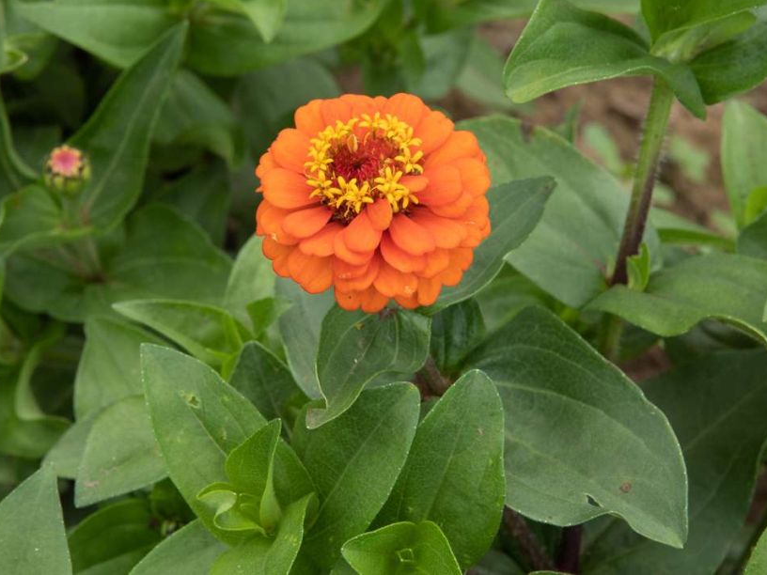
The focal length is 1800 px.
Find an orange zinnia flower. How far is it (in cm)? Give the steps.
Pixel: (372, 200)
Endpoints: (259, 190), (486, 207)
Apparent size = √((486 − 259)² + (207 − 190)²) = 228 px
Real size ≈ 5.1 cm
Depth = focal length × real size / apparent size = 1800 × 5.1 / 228 = 40.3 cm
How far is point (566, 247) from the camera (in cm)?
48.8
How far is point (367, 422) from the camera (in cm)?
42.3
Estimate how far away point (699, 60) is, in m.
0.46
